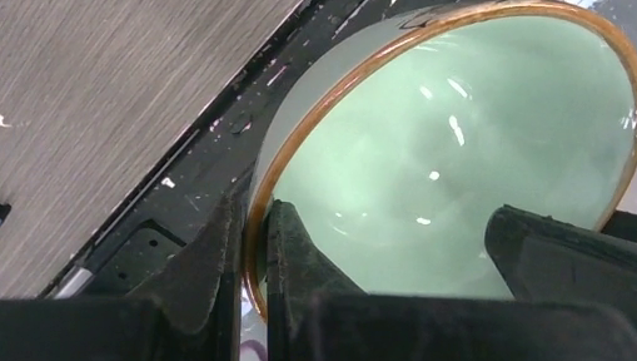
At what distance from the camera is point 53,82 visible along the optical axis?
1.067ft

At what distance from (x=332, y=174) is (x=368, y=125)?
0.02m

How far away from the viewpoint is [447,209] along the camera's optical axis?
19.9cm

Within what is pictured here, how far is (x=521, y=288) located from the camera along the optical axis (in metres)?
0.17

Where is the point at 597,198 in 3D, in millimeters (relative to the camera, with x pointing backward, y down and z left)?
(-182, 5, -88)

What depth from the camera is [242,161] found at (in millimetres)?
373

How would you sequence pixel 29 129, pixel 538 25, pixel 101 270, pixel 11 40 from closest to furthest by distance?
pixel 538 25 < pixel 11 40 < pixel 29 129 < pixel 101 270

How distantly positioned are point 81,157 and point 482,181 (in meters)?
0.27

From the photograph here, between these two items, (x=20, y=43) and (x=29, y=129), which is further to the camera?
(x=29, y=129)

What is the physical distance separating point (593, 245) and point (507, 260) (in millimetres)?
30

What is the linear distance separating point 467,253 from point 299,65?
0.19 metres

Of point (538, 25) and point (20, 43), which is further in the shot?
point (20, 43)

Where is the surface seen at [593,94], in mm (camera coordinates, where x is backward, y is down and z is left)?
(-169, -26, -81)

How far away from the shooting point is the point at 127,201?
0.38 meters

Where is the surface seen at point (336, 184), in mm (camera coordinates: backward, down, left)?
(-182, 1, -5)

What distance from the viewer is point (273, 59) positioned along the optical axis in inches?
13.36

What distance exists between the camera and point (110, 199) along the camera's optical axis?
0.38 meters

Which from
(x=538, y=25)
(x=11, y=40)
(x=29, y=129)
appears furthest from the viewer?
(x=29, y=129)

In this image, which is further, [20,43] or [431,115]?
[20,43]

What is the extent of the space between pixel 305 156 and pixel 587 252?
8.0 centimetres

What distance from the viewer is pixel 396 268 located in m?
0.20

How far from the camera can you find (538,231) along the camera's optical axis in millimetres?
158

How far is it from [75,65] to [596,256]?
299 millimetres
